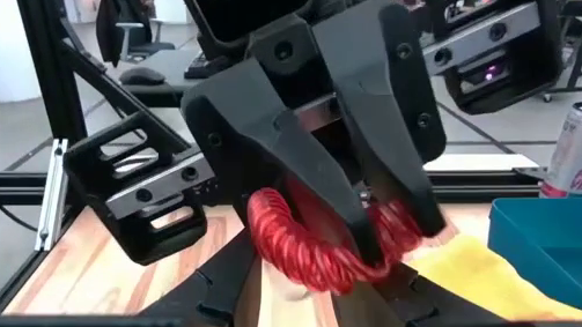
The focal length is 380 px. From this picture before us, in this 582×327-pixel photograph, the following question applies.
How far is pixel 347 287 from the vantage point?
0.078 m

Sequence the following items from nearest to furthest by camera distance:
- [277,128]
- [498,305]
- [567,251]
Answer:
[277,128] < [498,305] < [567,251]

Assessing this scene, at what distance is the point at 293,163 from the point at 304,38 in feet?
0.207

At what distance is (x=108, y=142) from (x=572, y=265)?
53.6cm

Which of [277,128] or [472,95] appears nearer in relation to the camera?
[277,128]

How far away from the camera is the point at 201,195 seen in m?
0.155

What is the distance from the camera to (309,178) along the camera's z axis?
8.4 cm

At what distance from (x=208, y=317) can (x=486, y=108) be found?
0.138 metres

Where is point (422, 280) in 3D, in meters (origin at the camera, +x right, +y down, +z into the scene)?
(0.025, 0.022, 0.073)

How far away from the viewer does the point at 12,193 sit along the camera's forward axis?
21.20 inches

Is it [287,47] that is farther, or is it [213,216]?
[213,216]

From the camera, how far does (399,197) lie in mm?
73

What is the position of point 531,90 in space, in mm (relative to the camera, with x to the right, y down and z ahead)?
(91, -27, 151)

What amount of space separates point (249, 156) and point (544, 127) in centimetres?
411.9

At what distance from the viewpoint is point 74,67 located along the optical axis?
0.460 metres

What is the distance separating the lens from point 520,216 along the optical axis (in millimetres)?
473

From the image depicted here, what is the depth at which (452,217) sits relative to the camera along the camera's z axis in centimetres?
55.3
